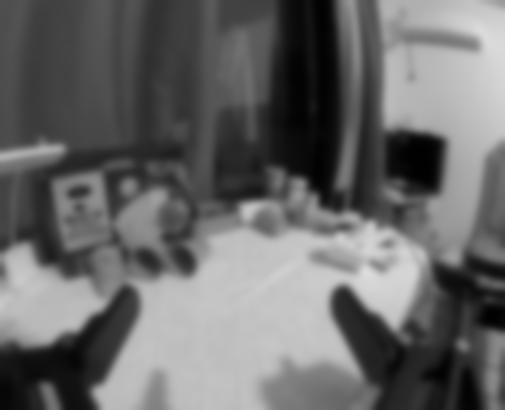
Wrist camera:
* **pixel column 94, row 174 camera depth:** 0.387 meters
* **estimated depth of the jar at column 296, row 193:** 0.790 meters
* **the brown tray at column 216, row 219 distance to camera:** 0.629 meters
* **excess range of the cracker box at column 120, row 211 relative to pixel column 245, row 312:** 0.078 meters
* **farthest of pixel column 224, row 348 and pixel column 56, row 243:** pixel column 56, row 243
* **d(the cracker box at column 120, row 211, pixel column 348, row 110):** 1.058 meters
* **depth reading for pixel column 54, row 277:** 0.375 meters
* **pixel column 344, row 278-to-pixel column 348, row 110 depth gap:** 0.581 meters
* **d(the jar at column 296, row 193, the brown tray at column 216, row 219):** 0.302 meters
